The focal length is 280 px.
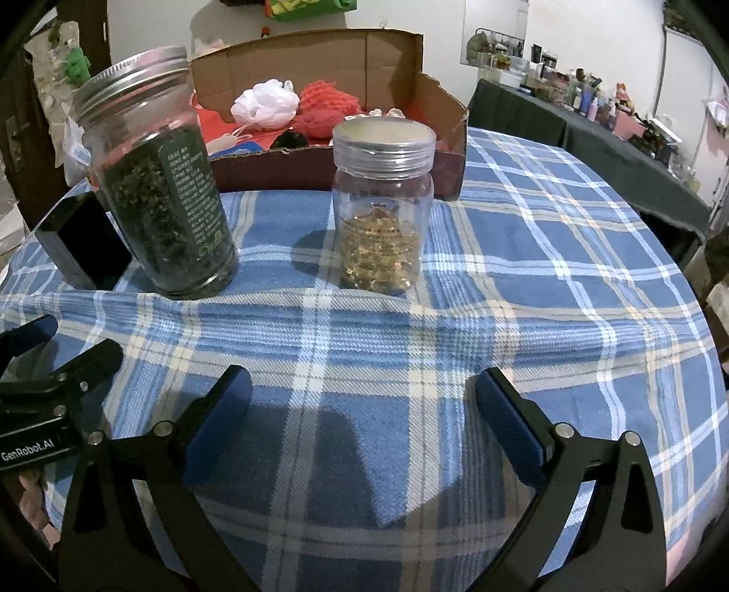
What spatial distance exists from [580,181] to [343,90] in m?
0.348

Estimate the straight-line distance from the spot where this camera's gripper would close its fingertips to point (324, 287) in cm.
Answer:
4.5

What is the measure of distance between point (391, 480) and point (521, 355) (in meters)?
0.078

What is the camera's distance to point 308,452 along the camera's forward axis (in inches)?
3.53

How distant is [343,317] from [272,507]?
8.5 centimetres

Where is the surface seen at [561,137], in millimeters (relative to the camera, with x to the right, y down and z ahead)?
(493, -378, 490)

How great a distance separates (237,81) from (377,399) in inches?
18.29

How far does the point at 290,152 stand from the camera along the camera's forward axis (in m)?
0.167

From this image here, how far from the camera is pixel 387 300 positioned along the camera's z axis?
0.125 m

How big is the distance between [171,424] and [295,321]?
2.85 inches

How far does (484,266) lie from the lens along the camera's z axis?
153 millimetres

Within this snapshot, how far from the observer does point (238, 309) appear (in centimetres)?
12.6

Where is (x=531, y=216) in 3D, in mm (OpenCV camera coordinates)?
(138, -61, 194)

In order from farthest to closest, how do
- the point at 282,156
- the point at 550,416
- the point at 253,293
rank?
the point at 282,156 → the point at 253,293 → the point at 550,416

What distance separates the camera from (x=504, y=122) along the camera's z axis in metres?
0.764

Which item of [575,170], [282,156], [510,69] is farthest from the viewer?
[510,69]

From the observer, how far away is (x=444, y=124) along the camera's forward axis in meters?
0.198

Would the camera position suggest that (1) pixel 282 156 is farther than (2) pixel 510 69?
No

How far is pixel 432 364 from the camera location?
11.5 centimetres

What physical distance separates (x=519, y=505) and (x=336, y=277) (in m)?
0.138

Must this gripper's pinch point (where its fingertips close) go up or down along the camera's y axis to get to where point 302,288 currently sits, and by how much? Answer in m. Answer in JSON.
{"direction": "up", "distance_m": 0.037}

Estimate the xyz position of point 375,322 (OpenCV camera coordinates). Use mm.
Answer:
(6, 14, 123)

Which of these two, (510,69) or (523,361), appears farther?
(510,69)

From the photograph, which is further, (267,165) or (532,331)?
(267,165)

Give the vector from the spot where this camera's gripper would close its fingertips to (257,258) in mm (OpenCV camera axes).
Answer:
(-63, -55, 28)

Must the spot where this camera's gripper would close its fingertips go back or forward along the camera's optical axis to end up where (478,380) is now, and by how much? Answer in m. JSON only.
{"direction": "back", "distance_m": 0.026}

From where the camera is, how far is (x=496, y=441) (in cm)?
9.0
